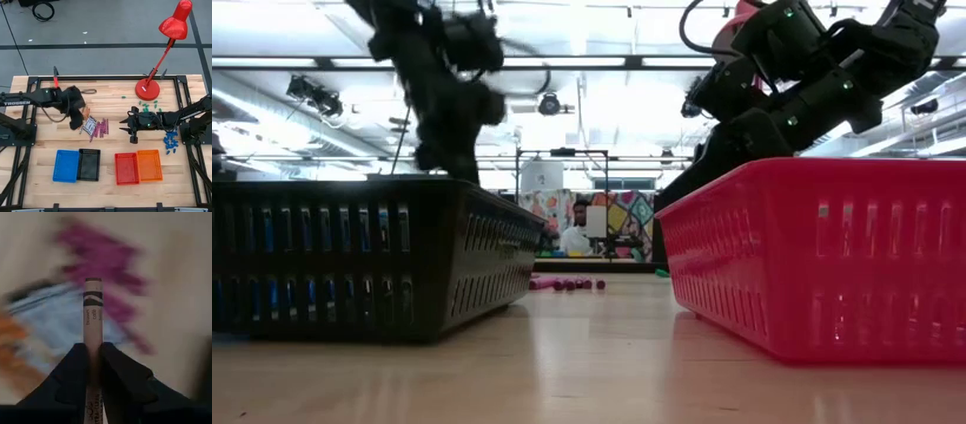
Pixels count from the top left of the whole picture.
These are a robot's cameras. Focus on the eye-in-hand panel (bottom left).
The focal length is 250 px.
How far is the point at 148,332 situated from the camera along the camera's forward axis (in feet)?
0.884

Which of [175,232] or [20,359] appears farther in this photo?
[175,232]

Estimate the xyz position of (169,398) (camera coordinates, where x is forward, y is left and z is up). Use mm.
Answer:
(64, -15, -20)

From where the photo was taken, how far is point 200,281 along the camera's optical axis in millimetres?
302

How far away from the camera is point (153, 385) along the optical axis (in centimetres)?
7.0

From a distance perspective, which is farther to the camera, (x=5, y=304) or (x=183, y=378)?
(x=183, y=378)

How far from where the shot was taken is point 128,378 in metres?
0.075

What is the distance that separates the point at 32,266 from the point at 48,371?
101 mm

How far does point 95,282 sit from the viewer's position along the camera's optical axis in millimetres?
105

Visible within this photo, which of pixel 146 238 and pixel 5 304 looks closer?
pixel 5 304

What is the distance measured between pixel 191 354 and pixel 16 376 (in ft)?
0.625

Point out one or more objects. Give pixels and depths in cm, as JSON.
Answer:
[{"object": "single pale crayon", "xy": [92, 327], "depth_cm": 10.1}]

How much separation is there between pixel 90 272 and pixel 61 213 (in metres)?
0.069

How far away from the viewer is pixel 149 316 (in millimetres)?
272

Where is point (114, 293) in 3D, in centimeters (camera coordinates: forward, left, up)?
(25.5, -0.7, 2.5)

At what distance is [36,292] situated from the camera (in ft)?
0.734

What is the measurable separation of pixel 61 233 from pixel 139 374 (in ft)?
0.656

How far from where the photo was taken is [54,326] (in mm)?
225
